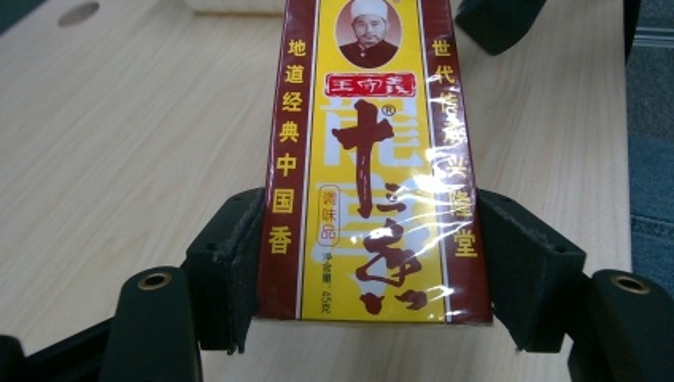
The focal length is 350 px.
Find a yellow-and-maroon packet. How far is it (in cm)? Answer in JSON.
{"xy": [372, 257], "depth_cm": 7.7}
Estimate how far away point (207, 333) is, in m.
0.069
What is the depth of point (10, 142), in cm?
27.7
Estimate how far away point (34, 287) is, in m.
0.196
